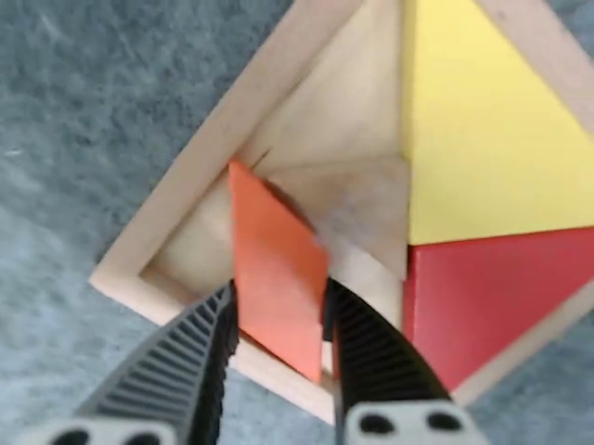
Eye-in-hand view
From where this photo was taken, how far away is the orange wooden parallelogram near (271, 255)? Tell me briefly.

The orange wooden parallelogram near (271, 255) is at a depth of 107 mm.

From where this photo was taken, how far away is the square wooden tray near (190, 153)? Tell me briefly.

The square wooden tray near (190, 153) is at a depth of 95 mm.

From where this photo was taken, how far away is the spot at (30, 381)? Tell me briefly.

The spot at (30, 381) is at a depth of 130 mm.

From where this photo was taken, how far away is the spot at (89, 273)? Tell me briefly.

The spot at (89, 273) is at a depth of 110 mm.

